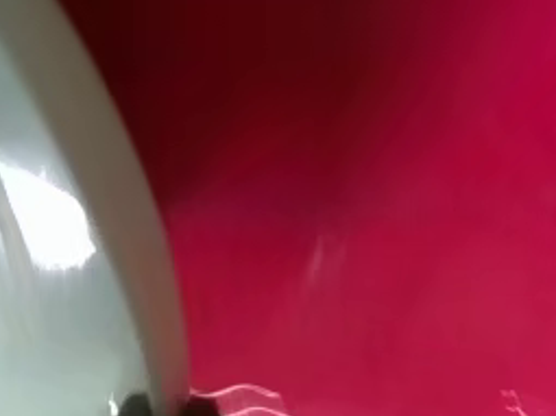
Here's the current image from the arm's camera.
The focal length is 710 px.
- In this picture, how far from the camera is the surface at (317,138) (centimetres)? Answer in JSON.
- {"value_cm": 11.1}
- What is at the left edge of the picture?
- It is a glossy, pale object with a curved rim, though exactly what it is can't be made out.
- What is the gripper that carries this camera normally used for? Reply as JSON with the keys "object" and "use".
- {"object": "gripper", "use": "grasping and moving things"}
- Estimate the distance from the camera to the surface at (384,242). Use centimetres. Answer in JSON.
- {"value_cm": 11.6}
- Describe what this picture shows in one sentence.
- A blurry close-up shows a smooth red surface filling most of the view, with a shiny, pale, curved-edged object beside it and small dark shapes at the bottom.
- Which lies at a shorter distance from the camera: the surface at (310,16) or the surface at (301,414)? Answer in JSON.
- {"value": "surface at (310,16)"}
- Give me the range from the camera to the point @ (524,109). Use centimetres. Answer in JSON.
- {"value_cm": 9.8}
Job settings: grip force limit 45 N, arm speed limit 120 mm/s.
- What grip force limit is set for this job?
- 45 N
